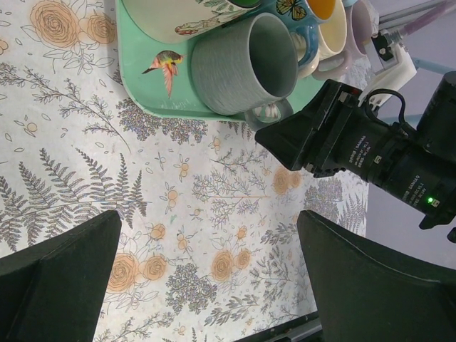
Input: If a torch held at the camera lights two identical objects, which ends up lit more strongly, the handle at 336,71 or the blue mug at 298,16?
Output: the blue mug
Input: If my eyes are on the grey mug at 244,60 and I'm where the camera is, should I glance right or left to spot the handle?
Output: right
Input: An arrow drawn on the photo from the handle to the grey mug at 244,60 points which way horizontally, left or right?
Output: left
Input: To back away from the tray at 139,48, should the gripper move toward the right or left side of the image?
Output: right
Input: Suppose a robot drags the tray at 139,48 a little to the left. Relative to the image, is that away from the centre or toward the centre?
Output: away from the centre
